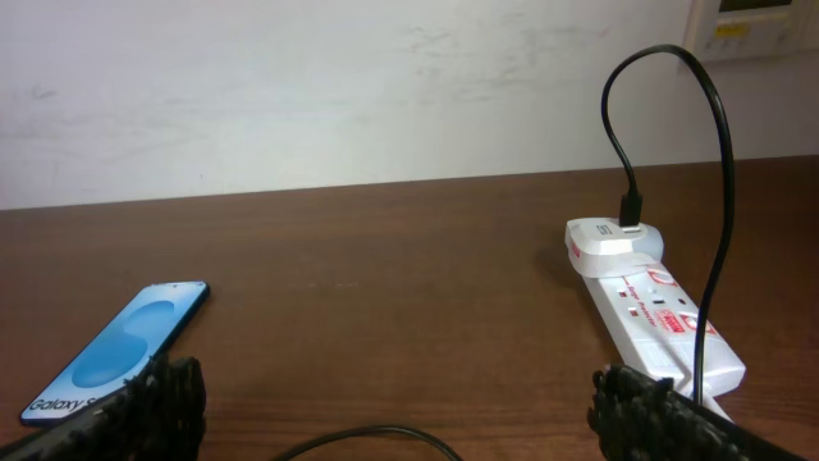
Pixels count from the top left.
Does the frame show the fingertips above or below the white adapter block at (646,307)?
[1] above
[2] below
[2]
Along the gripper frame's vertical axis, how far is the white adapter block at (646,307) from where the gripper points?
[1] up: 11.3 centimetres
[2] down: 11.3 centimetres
[2]
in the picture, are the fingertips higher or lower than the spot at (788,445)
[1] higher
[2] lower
[1]
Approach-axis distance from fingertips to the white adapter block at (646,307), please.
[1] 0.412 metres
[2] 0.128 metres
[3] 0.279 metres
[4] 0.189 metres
[4]
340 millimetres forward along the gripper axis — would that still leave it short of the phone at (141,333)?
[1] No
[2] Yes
[1]
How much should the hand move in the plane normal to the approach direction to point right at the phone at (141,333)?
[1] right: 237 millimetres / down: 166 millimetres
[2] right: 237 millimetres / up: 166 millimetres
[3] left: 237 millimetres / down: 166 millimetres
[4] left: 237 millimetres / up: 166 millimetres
[3]
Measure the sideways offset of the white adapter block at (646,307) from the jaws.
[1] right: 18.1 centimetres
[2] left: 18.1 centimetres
[1]
